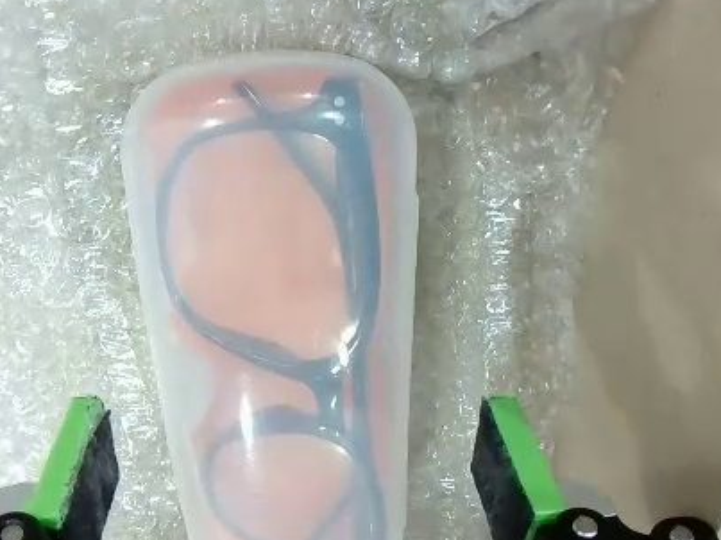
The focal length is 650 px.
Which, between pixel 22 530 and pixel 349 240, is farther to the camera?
pixel 349 240

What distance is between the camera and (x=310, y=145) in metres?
0.129

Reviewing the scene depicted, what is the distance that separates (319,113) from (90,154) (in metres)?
0.057

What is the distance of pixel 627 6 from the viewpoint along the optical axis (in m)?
0.105

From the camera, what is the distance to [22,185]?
142mm

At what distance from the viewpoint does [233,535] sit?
0.176 meters

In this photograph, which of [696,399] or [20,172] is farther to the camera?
[20,172]

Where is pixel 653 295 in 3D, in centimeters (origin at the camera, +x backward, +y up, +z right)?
(-12.1, -0.5, 5.9)

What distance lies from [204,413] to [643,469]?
105 mm

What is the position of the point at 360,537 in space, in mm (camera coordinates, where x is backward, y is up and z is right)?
(-173, -76, 0)

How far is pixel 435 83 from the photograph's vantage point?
5.47 inches

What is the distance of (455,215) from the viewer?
146mm

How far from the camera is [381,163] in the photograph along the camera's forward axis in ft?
0.426

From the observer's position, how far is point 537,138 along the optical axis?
137mm

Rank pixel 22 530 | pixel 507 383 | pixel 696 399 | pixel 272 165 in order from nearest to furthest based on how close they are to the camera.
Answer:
pixel 22 530, pixel 696 399, pixel 272 165, pixel 507 383

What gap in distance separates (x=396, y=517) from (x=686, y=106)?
0.130 meters

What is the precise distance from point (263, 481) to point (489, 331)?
7.1 cm

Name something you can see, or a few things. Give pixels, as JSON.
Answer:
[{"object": "pale pink glasses case", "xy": [272, 347]}]
